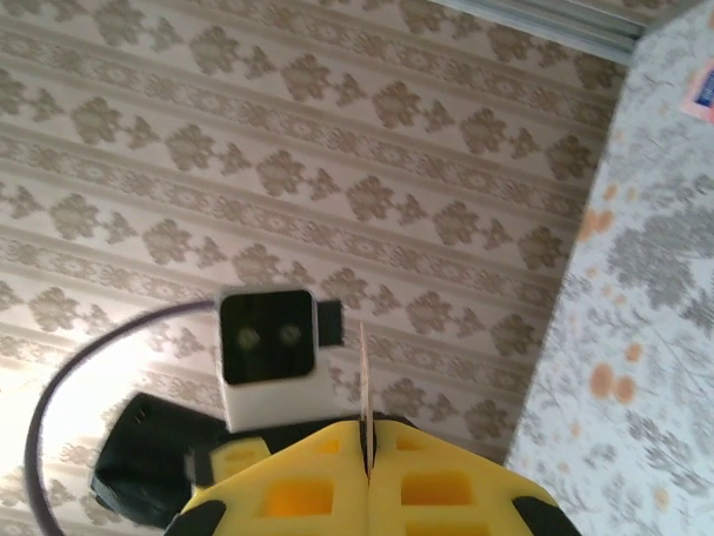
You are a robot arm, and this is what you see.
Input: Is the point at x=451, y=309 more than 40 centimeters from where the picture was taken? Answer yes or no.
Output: Yes.
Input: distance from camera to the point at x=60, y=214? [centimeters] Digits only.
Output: 66.6
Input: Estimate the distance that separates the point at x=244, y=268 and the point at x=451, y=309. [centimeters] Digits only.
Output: 31.9
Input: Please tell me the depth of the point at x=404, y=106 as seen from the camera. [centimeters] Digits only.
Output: 67.4
